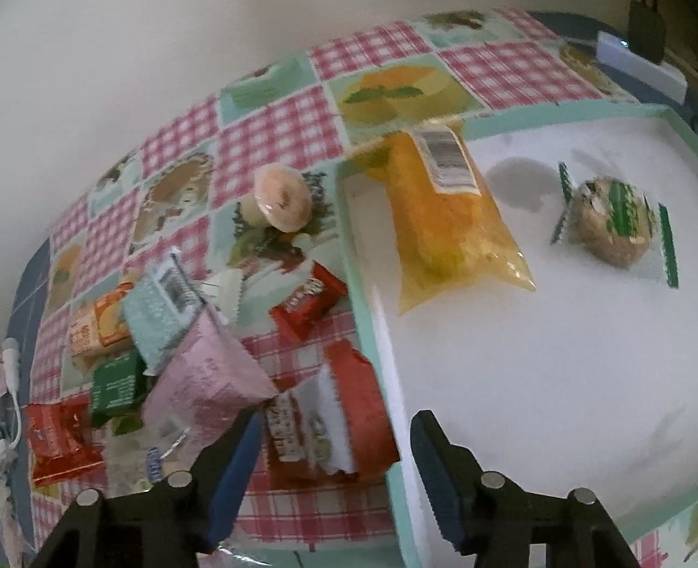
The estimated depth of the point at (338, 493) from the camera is 13.9 centimetres.
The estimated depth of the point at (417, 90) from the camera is 25.5 centimetres.
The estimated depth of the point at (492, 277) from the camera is 16.1 centimetres.
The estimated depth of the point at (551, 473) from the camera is 11.0 centimetres.
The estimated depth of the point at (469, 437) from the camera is 13.1 centimetres.
